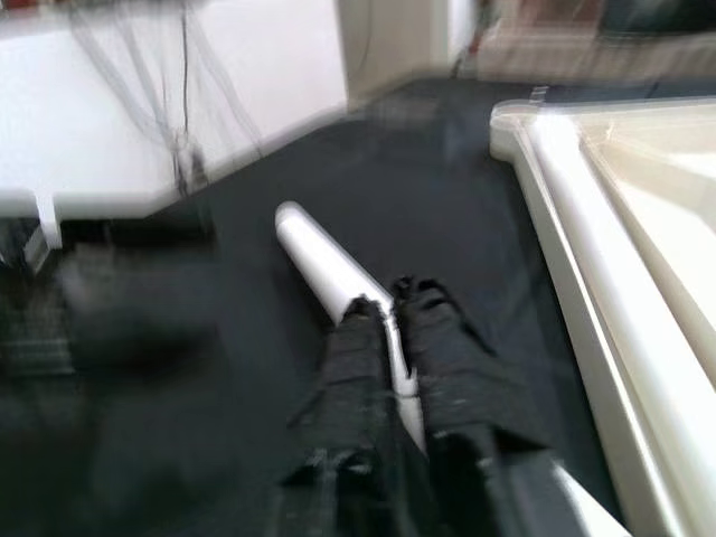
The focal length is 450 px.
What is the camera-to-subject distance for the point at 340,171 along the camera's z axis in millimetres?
430

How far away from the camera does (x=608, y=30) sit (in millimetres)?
825

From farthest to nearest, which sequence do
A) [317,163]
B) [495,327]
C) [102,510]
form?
[317,163]
[495,327]
[102,510]

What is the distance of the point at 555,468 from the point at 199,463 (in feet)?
0.58

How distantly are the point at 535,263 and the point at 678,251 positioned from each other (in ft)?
0.26

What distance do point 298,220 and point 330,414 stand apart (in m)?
0.26

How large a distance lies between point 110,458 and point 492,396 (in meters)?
0.20

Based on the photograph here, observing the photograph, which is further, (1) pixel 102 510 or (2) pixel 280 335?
(2) pixel 280 335

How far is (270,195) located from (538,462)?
1.210 feet

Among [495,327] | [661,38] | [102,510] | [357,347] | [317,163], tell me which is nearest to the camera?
[357,347]

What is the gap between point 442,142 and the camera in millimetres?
466

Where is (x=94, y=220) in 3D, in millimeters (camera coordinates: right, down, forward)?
(-115, -19, 195)

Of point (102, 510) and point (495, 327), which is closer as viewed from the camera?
point (102, 510)

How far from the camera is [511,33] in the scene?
910 mm

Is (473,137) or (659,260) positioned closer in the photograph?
(659,260)

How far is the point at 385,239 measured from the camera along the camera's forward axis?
327mm

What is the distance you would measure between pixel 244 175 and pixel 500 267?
0.27 metres

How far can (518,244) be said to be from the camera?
312 mm

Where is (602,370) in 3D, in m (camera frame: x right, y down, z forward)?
(0.103, 0.045, 0.191)

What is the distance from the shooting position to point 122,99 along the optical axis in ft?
3.69

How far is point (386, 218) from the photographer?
35.2cm

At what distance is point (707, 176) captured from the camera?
0.31m

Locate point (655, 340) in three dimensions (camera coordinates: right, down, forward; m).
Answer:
(0.127, 0.033, 0.193)
